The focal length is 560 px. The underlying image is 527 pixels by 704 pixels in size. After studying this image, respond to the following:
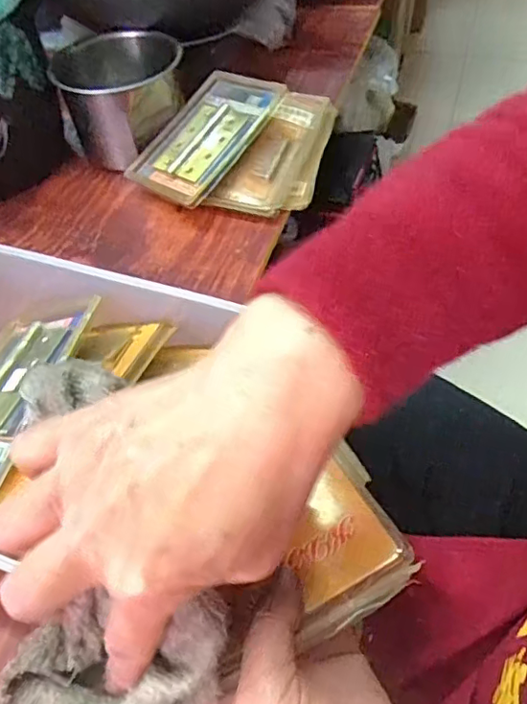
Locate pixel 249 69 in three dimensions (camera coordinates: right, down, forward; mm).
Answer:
(-20, -412, 822)

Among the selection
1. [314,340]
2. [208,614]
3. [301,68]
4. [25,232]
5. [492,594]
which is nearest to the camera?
[314,340]

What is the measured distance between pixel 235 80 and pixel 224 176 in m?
0.139

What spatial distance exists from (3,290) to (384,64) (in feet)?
2.670

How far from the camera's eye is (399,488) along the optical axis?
1.618 feet

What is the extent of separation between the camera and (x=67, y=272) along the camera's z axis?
45.3 cm

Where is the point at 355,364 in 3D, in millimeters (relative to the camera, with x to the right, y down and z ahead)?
(30, 4, 184)

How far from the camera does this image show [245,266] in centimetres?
57.1

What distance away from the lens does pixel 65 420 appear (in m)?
0.216

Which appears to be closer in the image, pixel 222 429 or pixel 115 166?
pixel 222 429

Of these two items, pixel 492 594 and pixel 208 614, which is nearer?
pixel 208 614

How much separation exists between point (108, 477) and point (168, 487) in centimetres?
2.4

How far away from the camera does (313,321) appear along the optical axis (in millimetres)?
185

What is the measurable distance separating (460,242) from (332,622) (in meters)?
0.165

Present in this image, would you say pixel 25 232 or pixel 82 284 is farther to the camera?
pixel 25 232

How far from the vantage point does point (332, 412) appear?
0.186m

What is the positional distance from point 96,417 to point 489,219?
0.164 meters

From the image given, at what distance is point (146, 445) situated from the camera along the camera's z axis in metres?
0.194

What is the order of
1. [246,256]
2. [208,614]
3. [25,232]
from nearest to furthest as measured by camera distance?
[208,614] → [246,256] → [25,232]

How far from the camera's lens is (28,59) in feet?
2.037

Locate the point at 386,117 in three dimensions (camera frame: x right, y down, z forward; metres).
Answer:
(0.238, -0.453, 1.088)

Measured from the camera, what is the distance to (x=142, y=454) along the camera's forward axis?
0.193m

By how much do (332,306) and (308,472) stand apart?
0.183 feet
